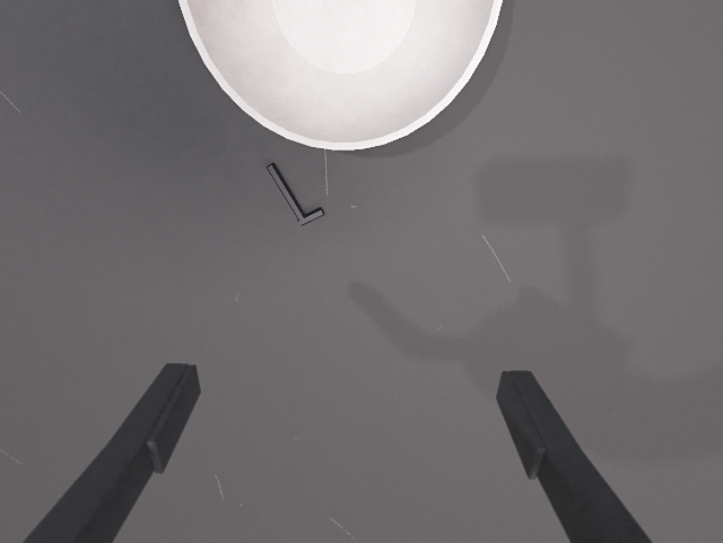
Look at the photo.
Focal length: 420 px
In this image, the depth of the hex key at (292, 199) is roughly 22.0 centimeters.
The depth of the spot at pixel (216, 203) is 22.5 centimeters.
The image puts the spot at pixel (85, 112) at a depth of 20.5 centimeters.
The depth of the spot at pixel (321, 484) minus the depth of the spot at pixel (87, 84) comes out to 13.3 centimeters.
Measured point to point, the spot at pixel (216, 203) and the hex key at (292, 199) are 4.2 centimeters apart.
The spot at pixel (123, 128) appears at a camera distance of 20.8 centimeters.
